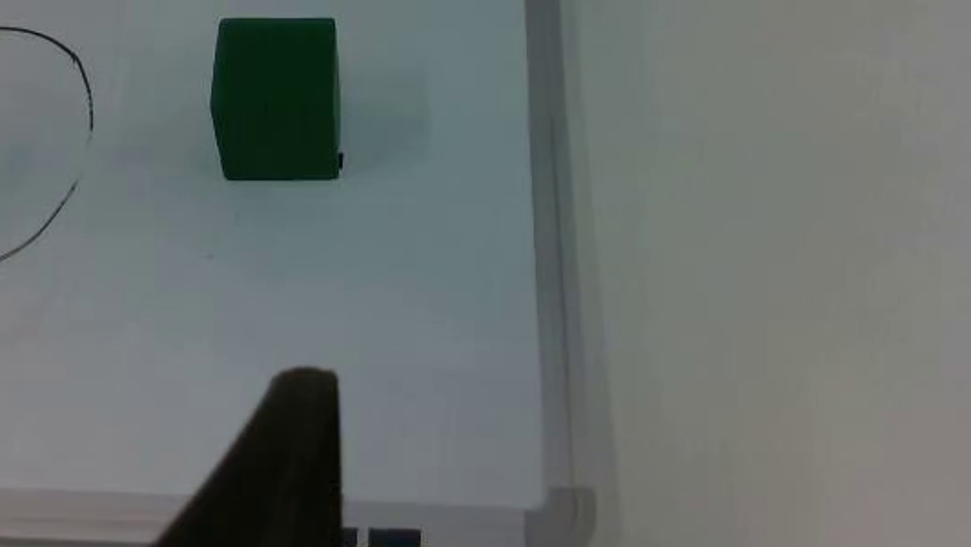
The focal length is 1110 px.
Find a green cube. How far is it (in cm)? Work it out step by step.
Location: (275, 95)
Edges: (275, 19), (275, 179)
Size in pixels = 179 - 19 = 160 px
Actual size ~ 6.7 cm
Depth = focal length * actual size / size in pixels = 1110 * 6.7 / 160 = 46.5 cm
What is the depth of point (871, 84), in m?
0.495
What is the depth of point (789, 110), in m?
0.488
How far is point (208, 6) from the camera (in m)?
0.537
